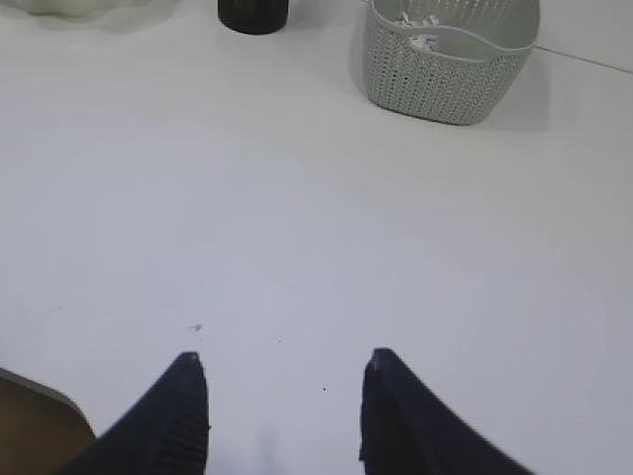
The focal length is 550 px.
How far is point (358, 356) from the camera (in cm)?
37.4
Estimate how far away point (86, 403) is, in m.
0.34
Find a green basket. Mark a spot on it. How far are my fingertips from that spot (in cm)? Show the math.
Where the fingertips would meet: pixel (282, 366), depth ≈ 12.1 cm
Green basket: pixel (450, 58), depth ≈ 47.8 cm
Forward = object depth − fingertip depth = 47.8 − 12.1 = 35.7 cm
Right of the fingertips ≈ 14.0 cm
Down from the fingertips ≈ -18.9 cm
Distance = √(forward² + right² + down²) = √(35.7² + 14.0² + (-18.9)²) = 42.8 cm
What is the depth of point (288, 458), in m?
0.33
